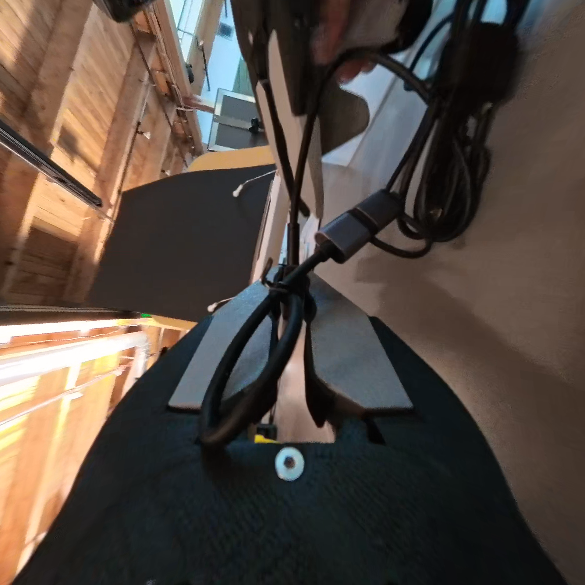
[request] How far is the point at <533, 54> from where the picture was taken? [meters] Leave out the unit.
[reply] 0.108
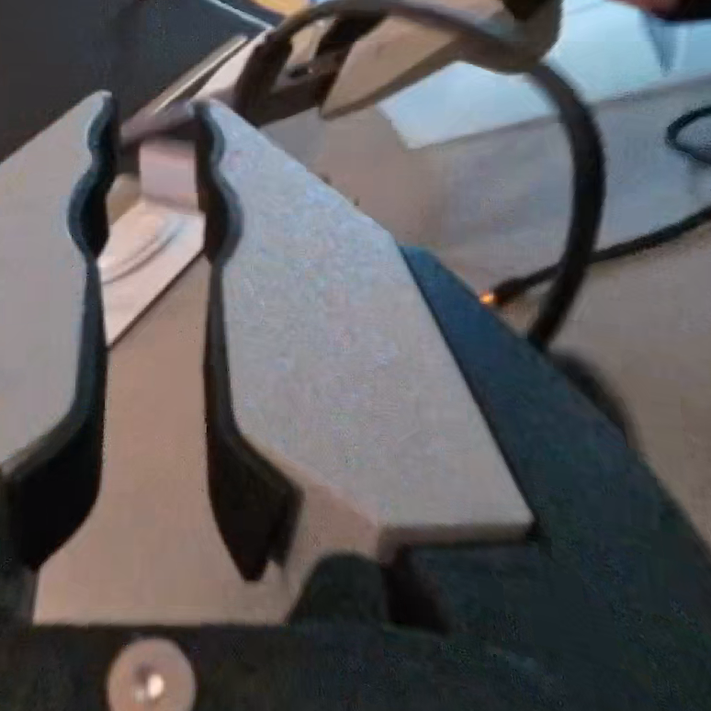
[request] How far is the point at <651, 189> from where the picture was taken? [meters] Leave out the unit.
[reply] 0.319
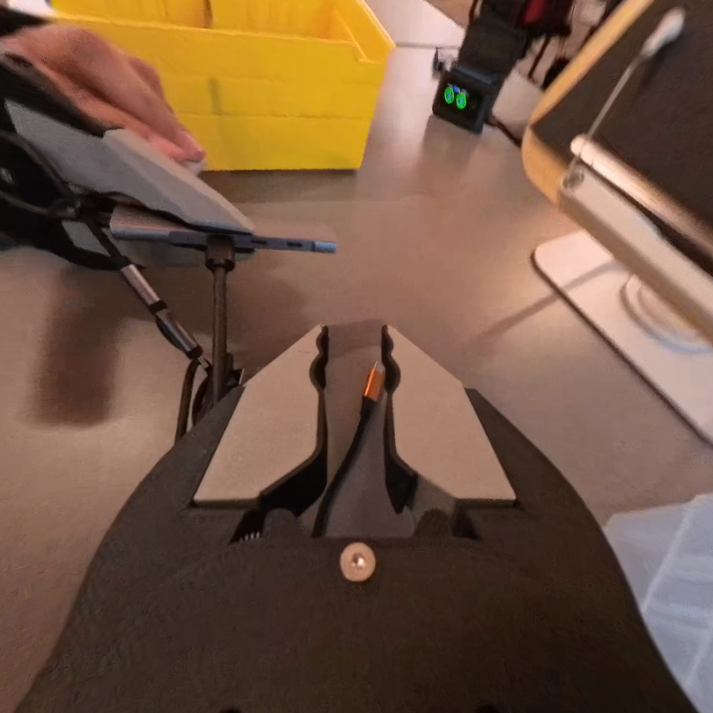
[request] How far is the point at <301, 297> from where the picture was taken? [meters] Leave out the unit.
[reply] 0.237
